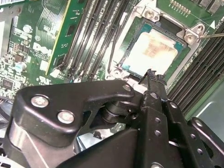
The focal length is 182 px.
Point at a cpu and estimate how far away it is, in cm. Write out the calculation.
Pixel: (151, 49)
Edges: (140, 74), (164, 35)
Size in pixels = sqrt((164 - 140)^2 + (74 - 35)^2) = 46 px
True size: about 4.8 cm
Depth = focal length * true size / size in pixels = 182 * 4.8 / 46 = 19.0 cm
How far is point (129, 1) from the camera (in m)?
0.163
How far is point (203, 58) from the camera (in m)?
0.193
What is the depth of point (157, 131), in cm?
8.4
